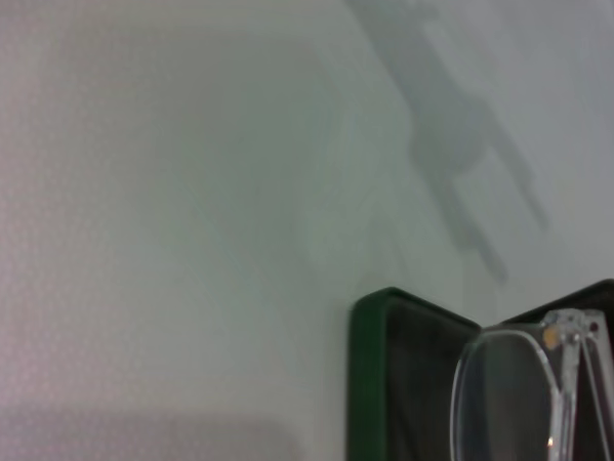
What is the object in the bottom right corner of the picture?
It is a pair of folded glasses resting in a dark green case.
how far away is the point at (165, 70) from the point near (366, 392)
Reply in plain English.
It's about 0.128 meters.
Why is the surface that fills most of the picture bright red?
It isn't bright red; the surface is a pale grey or whitish colour.
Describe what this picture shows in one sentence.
A close-up of a pale surface with soft shadows on it and an open dark green case holding a pair of glasses at the lower right.
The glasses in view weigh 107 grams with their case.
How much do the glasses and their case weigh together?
107 grams
